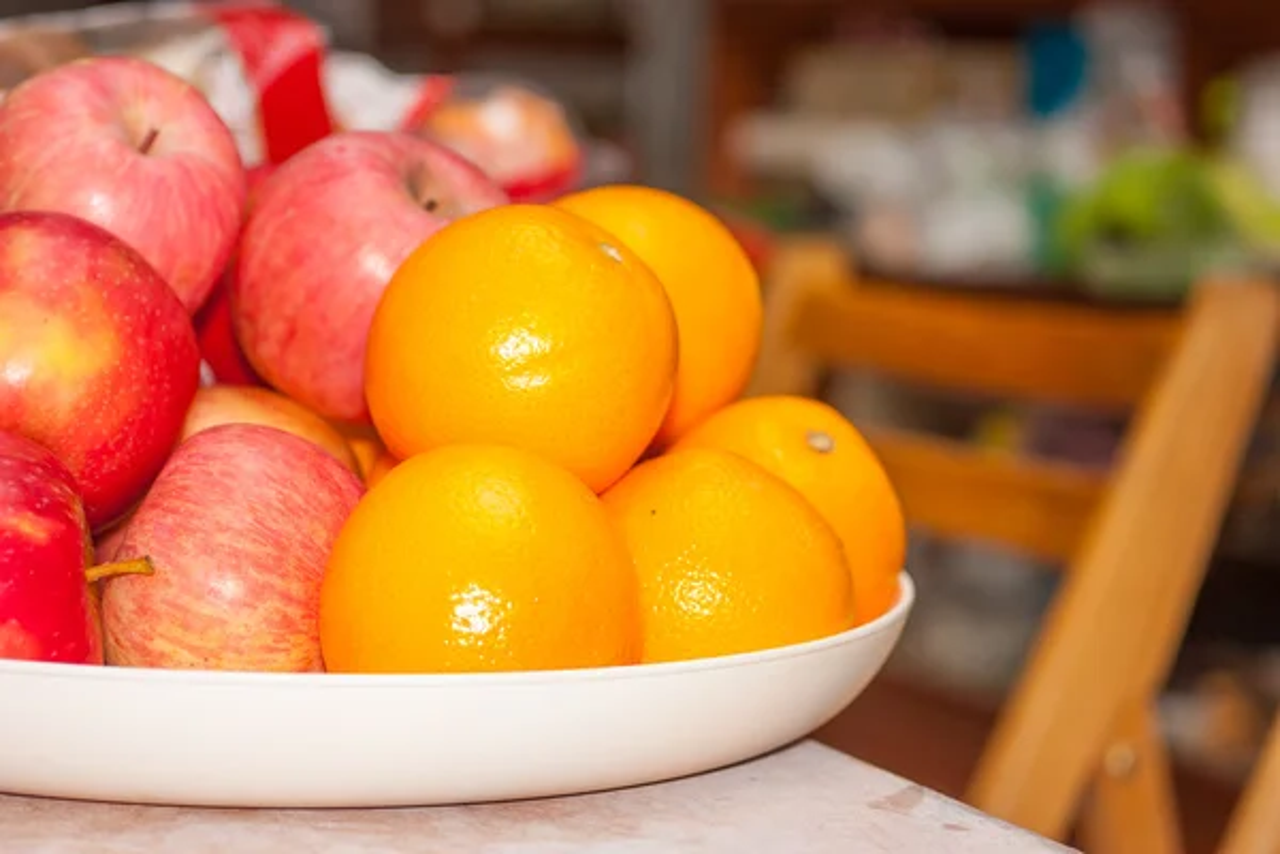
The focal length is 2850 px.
Range to the orange near (478, 571)? -> Around 68.4 centimeters.
how wide would u say the orange near (478, 571) is -> About 7.4 centimeters.
The apple near (340, 255): how long? -> I make the apple near (340, 255) about 7.7 centimeters.
What is the distance between the apple near (340, 255) and the orange near (478, 571), measured point to point? -> About 13.0 centimeters apart.
